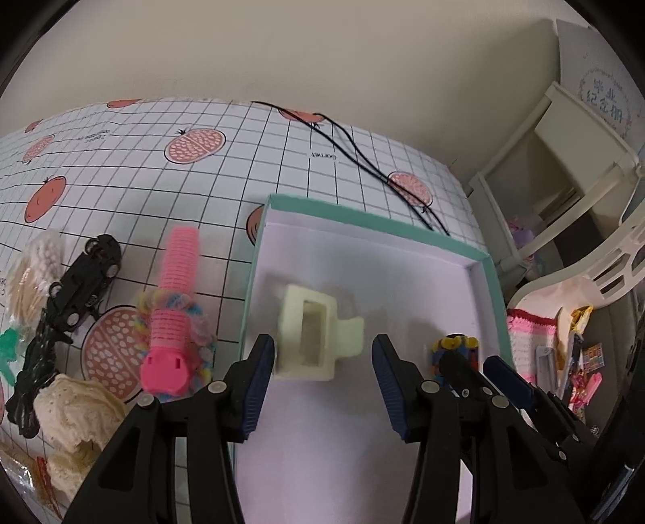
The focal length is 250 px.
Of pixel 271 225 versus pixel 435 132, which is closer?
pixel 271 225

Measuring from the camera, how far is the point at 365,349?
16.9 cm

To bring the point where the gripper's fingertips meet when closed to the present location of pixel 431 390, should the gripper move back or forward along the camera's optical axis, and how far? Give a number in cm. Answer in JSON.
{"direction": "back", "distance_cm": 5.8}

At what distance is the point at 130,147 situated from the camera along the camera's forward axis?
0.610 feet

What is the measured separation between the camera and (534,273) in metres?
0.303

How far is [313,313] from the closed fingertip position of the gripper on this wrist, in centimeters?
1.9

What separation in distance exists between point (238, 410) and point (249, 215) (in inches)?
6.26

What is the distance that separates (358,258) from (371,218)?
3.5 centimetres

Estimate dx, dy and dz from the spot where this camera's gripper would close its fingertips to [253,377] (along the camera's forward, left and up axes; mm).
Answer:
(-49, 24, -1)

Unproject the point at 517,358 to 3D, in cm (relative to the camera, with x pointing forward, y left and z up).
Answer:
(23.1, -25.0, -10.4)

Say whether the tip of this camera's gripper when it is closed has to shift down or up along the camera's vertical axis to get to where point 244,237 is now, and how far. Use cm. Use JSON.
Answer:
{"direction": "up", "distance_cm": 6.6}

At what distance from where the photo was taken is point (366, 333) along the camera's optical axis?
0.572 ft

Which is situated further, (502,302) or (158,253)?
(502,302)

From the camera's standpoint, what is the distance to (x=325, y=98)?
12.38 inches

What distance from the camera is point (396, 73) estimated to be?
26.6cm

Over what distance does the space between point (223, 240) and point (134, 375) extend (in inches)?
4.62

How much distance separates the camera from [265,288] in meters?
0.167

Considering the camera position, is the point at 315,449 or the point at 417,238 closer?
the point at 315,449

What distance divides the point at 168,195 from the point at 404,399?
0.728 feet

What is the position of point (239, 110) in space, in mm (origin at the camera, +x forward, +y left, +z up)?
(260, 108, 221)

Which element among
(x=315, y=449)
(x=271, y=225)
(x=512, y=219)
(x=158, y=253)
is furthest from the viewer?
(x=512, y=219)

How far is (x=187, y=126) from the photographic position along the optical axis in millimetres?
222

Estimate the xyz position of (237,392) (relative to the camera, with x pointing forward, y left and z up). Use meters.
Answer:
(0.074, 0.029, -0.039)

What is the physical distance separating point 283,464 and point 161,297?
0.120 metres

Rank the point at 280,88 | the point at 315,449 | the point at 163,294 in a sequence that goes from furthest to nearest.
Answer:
the point at 280,88 → the point at 315,449 → the point at 163,294

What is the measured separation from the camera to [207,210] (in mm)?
183

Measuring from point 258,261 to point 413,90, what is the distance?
1.174ft
